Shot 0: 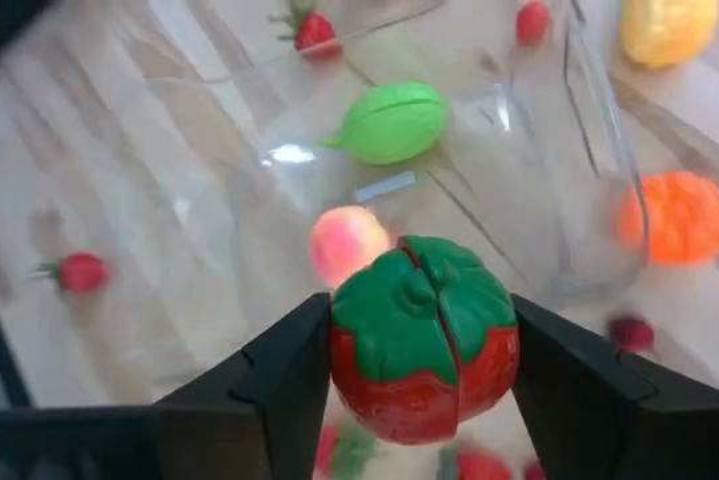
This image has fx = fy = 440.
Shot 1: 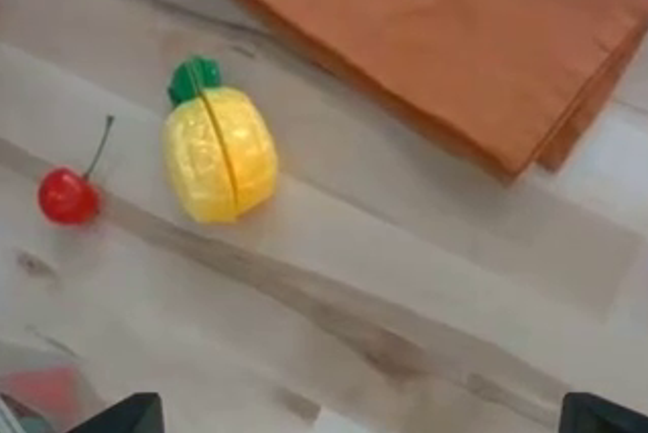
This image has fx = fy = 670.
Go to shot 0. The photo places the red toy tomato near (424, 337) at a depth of 8.4 cm.
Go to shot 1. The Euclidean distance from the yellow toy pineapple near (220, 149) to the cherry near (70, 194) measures 8.1 cm.
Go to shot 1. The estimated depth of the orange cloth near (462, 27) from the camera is 29.6 cm.
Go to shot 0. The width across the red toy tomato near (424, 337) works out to 4.2 cm.
